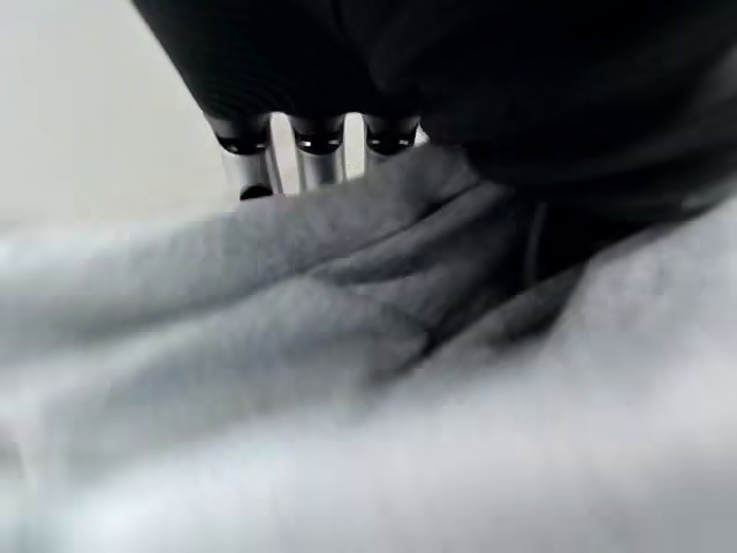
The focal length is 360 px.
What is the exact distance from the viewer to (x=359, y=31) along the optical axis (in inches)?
1.97

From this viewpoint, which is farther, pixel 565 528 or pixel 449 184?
pixel 449 184

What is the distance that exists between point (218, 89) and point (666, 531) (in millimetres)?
123

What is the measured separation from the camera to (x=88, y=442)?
3.80 inches

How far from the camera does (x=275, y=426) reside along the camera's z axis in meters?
0.08

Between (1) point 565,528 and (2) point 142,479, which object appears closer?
(1) point 565,528

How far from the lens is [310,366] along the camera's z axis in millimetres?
84

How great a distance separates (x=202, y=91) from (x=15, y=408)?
10.0cm

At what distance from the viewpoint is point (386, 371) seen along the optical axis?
81 mm

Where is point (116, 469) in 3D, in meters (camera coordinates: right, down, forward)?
(-0.065, 0.043, 0.091)

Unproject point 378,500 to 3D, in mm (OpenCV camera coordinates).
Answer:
(0, 36, 63)

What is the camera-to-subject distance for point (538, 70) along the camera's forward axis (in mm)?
41

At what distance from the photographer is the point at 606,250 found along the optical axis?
74mm

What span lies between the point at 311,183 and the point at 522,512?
12.2 centimetres

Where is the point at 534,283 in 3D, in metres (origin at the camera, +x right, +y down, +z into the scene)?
(0.035, -0.003, 0.079)

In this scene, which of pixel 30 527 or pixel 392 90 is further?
pixel 30 527

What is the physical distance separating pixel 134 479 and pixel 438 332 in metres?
0.08

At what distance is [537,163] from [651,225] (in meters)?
0.02

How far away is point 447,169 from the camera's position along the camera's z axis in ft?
0.30

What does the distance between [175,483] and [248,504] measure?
2.4 centimetres

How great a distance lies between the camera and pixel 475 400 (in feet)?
0.19
